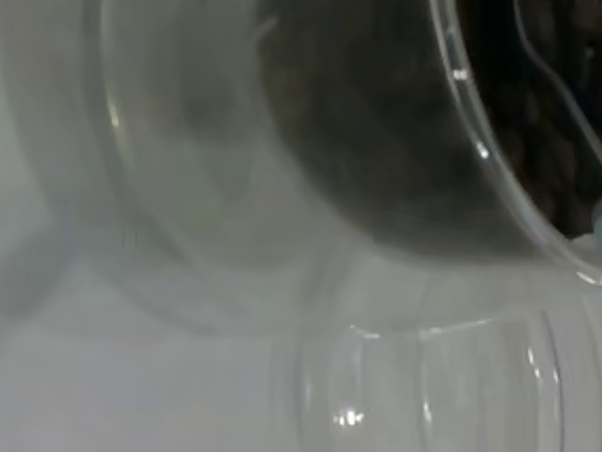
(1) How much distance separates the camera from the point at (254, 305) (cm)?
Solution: That's 25 cm.
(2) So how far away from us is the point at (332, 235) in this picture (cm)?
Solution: The point at (332, 235) sits about 27 cm away.
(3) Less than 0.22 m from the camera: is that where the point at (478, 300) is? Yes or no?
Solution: no
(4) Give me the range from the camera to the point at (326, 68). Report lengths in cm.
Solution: Looks like 19 cm.
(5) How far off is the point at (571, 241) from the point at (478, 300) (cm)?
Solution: Around 12 cm.
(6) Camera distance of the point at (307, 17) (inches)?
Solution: 8 in from the camera.
